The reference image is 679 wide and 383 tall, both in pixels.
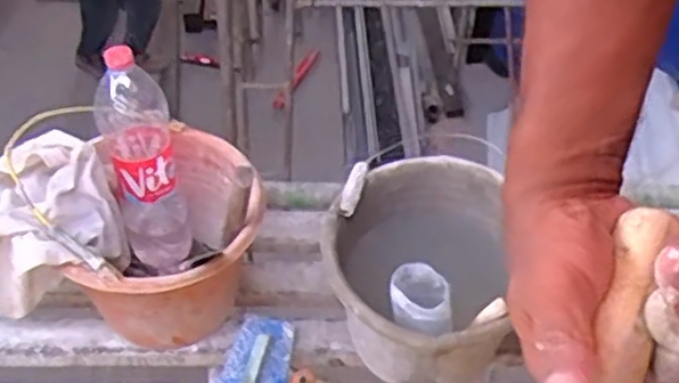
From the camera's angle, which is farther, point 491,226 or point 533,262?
point 491,226

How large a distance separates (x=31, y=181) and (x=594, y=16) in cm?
76.0

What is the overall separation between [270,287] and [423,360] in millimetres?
294

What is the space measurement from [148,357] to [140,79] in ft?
1.204

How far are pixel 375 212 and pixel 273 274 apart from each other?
0.193 m

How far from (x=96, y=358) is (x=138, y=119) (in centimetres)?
32.5

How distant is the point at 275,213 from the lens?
1.202m

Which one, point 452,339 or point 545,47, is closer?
point 545,47

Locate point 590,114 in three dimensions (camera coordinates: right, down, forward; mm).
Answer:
(124, -37, 405)

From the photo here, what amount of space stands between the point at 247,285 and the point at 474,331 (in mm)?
389

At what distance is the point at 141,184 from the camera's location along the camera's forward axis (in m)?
1.012

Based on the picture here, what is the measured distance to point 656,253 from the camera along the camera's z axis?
0.376 meters

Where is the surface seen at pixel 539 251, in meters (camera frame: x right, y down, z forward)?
(0.093, 0.028, 0.377)

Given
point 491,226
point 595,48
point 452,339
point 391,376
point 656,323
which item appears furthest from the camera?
point 491,226

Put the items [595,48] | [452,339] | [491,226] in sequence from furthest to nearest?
1. [491,226]
2. [452,339]
3. [595,48]

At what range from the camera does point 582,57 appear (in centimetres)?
40.3

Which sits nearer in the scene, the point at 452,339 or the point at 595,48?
the point at 595,48

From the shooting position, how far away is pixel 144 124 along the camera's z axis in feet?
3.388

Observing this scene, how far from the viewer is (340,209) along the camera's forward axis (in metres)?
0.962

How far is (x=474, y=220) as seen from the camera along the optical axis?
42.79 inches

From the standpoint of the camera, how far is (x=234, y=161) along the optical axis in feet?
3.361

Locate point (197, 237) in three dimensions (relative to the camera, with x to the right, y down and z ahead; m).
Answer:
(-0.204, 0.067, 1.145)

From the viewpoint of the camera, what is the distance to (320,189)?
1278 millimetres
